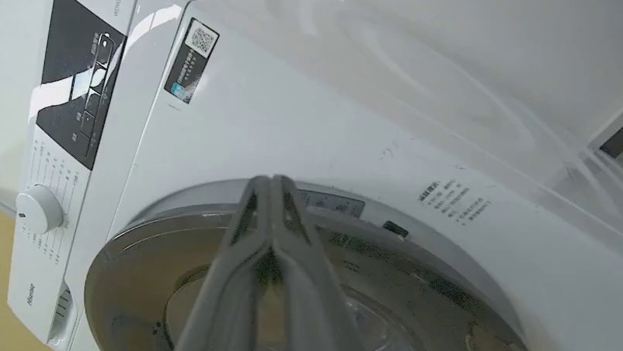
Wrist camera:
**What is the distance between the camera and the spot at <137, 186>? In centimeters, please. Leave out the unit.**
37

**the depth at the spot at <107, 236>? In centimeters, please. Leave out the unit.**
42

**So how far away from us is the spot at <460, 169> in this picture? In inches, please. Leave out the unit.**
12

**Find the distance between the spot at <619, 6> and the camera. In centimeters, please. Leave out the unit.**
68

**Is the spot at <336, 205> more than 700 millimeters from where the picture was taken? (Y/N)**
N

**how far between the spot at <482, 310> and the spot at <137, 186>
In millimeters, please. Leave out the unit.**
325

